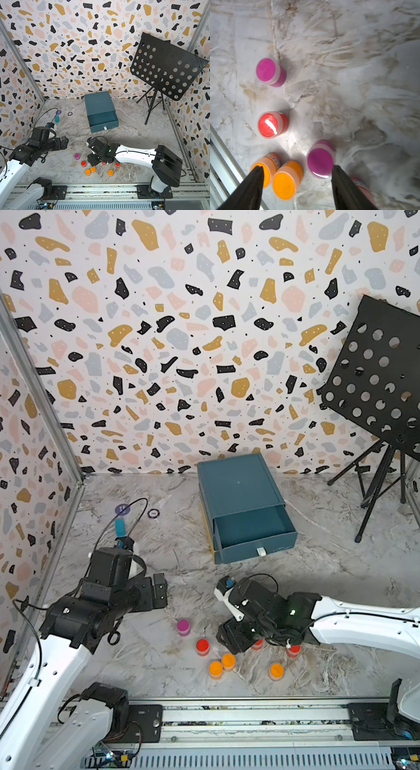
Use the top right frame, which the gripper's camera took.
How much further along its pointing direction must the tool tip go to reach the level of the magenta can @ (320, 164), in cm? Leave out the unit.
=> 2.7
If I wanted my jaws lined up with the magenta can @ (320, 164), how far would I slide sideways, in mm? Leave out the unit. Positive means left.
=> -24
